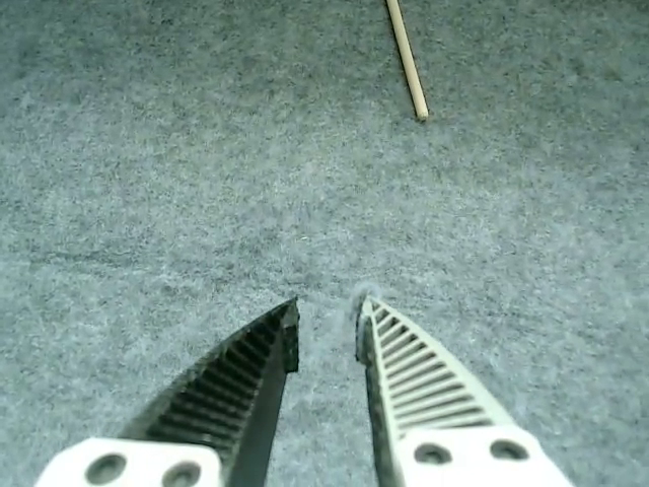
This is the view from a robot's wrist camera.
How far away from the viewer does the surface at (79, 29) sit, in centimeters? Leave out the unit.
24.8
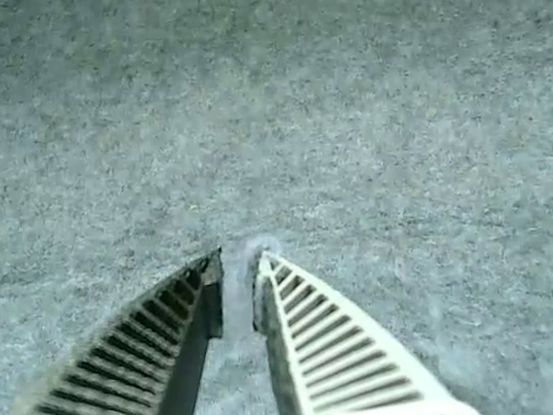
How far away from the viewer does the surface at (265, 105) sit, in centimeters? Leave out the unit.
26.5
